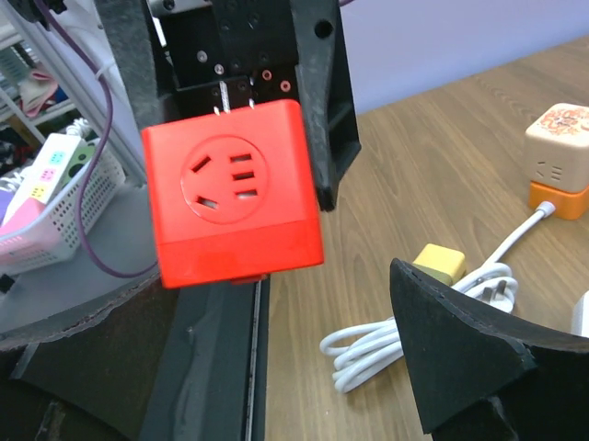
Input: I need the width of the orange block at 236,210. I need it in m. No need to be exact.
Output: 0.06 meters
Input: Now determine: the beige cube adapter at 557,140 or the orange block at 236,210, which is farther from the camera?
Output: the beige cube adapter
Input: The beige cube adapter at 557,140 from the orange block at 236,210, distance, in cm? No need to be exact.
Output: 32 centimeters
